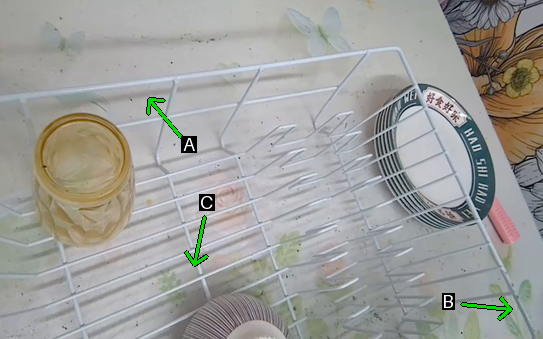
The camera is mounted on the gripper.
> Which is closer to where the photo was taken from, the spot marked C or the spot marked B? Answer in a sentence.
The nearer to the camera, of the spot marked C and the spot marked B, is the spot marked C.
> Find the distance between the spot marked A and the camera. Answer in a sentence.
From where the picture was taken, the spot marked A is about 38.3 centimeters away.
